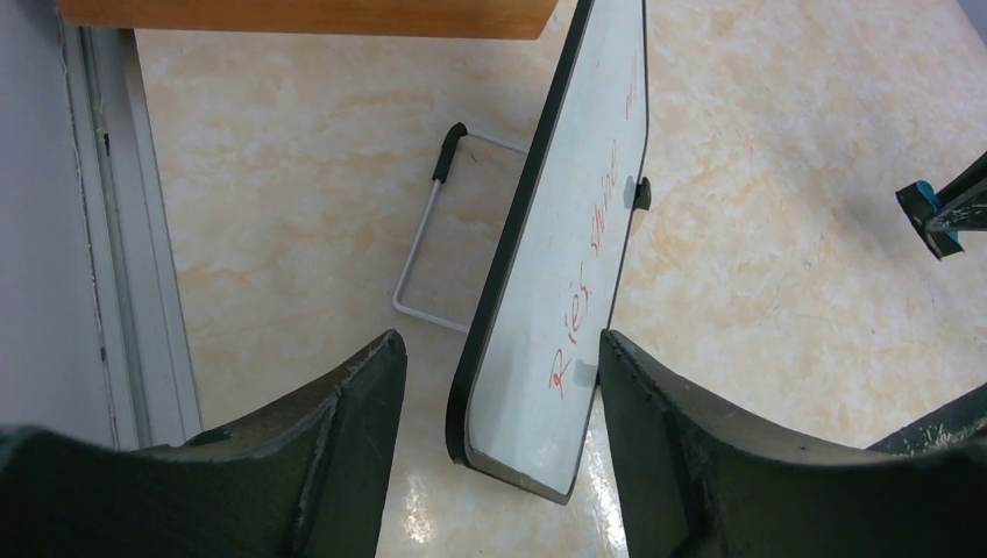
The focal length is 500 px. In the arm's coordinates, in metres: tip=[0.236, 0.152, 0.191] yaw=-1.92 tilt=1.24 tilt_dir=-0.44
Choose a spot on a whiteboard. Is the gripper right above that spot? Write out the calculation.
Whiteboard: at (569, 267)
Where the gripper would land: (501, 344)
Gap right in the picture ≈ 0.042 m
Gap up in the picture ≈ 0.047 m
Picture right, in the arm's axes = (cos(yaw), sin(yaw)) = (cos(-1.92), sin(-1.92)) = (-0.342, -0.940)
Picture up, in the arm's axes = (-sin(yaw), cos(yaw)) = (0.940, -0.342)
Move = gap right × picture right + gap up × picture up = 0.042 × (-0.342, -0.940) + 0.047 × (0.940, -0.342) = (0.030, -0.056) m
New position = tip + move = (0.236, 0.152) + (0.030, -0.056) = (0.266, 0.096) m
Distance to move = √(0.030² + (-0.056)²) = 0.064 m
Lined up (within 0.02 m)? 0.064 ≥ 0.02, so no
